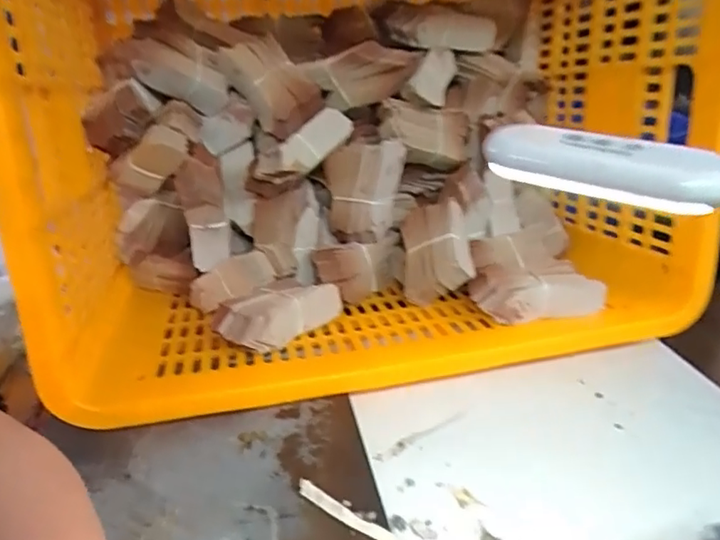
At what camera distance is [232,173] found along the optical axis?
64.0cm

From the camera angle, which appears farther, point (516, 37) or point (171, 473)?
point (516, 37)

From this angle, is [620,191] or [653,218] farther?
[653,218]

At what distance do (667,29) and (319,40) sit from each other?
1.306ft

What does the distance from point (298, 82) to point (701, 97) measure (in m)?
0.410

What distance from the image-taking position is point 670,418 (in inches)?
19.28

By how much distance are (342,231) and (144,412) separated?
303 millimetres

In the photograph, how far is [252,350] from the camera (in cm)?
52.1

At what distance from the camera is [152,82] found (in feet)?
1.975

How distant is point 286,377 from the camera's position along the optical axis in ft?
1.585

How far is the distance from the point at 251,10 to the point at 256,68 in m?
0.140

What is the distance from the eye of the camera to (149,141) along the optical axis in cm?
56.5

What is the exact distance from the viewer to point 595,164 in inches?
6.27

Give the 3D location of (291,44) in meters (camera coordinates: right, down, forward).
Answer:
(-0.089, -0.295, 0.730)

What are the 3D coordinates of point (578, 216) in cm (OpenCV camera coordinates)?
(29.0, -7.1, 73.2)

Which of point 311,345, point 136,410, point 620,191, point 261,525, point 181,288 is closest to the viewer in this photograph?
point 620,191

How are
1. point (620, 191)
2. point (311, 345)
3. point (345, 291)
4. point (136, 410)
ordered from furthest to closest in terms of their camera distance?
point (345, 291) > point (311, 345) > point (136, 410) > point (620, 191)

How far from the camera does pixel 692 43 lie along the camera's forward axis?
1.756 ft

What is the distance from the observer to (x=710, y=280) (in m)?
0.542

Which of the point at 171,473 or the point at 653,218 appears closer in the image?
the point at 171,473

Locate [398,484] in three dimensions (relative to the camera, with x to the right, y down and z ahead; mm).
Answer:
(30, 168, 434)

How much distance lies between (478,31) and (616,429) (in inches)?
18.19

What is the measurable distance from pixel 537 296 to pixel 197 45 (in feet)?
1.514
